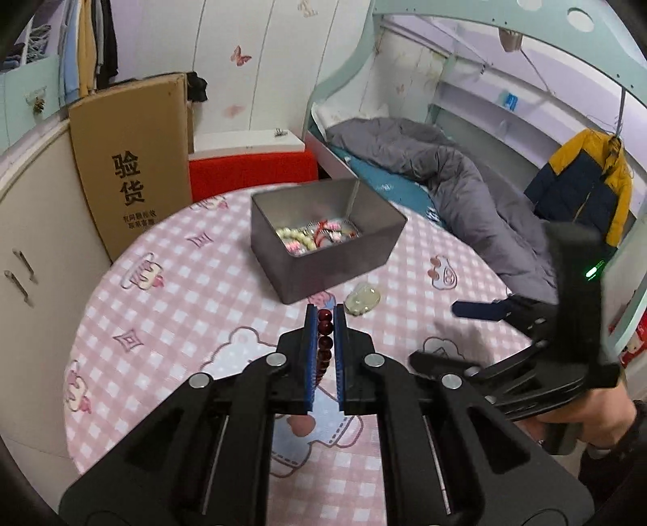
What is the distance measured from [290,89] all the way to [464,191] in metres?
1.179

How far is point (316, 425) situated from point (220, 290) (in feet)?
0.494

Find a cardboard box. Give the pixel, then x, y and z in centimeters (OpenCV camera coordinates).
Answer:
(130,162), at (-67.0, -30.1, 62.3)

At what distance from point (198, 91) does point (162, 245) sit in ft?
3.622

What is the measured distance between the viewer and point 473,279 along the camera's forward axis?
31.3 centimetres

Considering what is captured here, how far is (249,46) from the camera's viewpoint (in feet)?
3.312

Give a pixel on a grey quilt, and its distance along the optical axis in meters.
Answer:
(445, 170), 1.025 meters

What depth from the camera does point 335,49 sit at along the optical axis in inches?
47.56

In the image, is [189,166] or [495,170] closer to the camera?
[189,166]

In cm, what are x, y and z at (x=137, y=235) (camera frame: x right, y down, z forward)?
(-77.3, -5.9, 81.7)

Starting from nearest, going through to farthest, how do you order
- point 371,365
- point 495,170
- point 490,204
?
1. point 371,365
2. point 490,204
3. point 495,170

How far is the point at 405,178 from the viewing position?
1.180 metres

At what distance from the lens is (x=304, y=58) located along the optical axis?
3.914 ft

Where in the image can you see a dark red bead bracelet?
(324, 340)

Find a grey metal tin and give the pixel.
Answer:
[324,243]

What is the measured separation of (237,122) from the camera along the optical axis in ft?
4.389

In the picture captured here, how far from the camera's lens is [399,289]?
0.275m

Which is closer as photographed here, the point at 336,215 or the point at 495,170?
the point at 336,215

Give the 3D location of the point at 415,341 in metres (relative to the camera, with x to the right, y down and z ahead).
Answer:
(0.090, 0.091, 0.227)

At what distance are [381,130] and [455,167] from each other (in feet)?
1.877

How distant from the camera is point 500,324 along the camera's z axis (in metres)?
0.261
